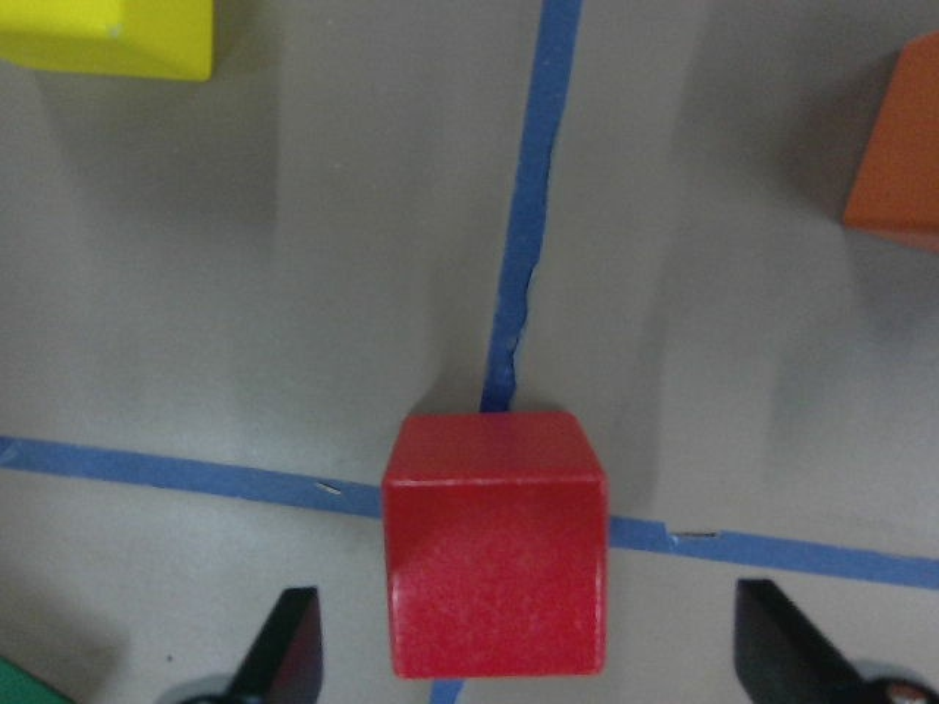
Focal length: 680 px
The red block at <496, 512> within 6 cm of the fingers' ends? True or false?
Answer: true
